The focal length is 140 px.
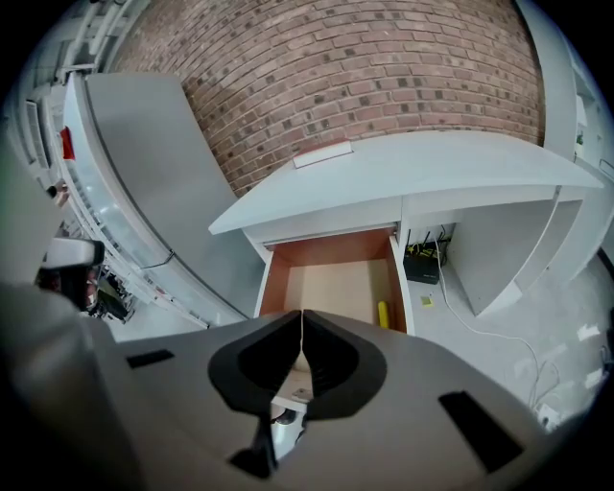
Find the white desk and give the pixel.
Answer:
(413,163)

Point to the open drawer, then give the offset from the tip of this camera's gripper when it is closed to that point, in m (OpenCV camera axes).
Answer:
(331, 289), offset (0.073, 0.072, 0.256)

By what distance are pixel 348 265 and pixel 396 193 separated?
0.878 ft

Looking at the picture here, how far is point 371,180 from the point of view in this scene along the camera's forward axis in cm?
17.8

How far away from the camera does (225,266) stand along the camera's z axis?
0.675 metres

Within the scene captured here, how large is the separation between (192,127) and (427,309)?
1.554 metres

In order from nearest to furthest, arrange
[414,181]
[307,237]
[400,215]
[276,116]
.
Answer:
[414,181]
[400,215]
[307,237]
[276,116]

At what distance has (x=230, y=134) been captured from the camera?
2.079ft

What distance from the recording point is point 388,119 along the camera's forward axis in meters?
0.486

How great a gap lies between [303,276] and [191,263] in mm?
469

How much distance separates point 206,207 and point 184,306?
0.744 metres

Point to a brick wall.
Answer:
(336, 68)

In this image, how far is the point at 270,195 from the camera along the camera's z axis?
10.68 inches

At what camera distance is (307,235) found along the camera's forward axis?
0.305 m

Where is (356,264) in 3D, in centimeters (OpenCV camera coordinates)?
(13.5, 6.2, 37.4)

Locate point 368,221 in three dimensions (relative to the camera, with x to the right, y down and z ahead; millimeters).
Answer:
(108, -34, 236)

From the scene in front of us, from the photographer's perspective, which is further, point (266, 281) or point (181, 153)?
point (181, 153)

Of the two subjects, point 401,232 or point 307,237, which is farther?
point 307,237

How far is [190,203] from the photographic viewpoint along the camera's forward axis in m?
0.528

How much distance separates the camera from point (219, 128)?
0.609m
